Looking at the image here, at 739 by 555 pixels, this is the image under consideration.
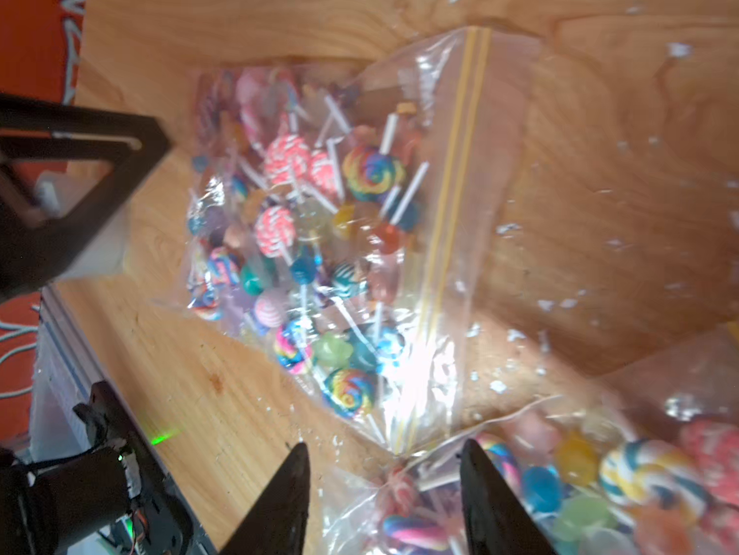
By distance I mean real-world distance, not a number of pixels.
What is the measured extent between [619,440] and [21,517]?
1.291 feet

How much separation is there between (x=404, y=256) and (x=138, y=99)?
1.011ft

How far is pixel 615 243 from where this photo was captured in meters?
0.116

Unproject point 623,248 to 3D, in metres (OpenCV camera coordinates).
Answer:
(0.093, -0.010, 0.114)

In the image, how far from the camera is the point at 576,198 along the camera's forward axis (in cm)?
12.2

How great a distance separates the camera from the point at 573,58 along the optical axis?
11.9cm

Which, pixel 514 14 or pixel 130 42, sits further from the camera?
pixel 130 42

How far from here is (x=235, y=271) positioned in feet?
0.668

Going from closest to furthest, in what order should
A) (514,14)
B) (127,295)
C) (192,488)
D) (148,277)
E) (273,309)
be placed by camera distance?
(514,14) → (273,309) → (192,488) → (148,277) → (127,295)

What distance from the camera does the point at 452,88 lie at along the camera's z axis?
0.479 feet

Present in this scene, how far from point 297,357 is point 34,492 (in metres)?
0.272

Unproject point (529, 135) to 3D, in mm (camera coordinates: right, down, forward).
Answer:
(65, -53, 129)

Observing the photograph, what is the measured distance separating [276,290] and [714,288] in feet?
0.606

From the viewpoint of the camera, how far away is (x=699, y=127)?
0.329ft

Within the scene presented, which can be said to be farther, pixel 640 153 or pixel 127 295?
pixel 127 295

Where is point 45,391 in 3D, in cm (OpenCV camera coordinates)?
(-46.9, 15.5, 51.0)

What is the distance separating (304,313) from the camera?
0.178 meters

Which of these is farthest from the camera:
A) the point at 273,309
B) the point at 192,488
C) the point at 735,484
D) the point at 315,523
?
the point at 192,488

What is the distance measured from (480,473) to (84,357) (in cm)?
50.3

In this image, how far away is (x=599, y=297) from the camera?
0.392 feet

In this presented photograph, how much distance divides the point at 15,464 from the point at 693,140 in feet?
1.521

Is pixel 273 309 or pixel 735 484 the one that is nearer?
pixel 735 484

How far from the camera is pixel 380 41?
0.543 feet
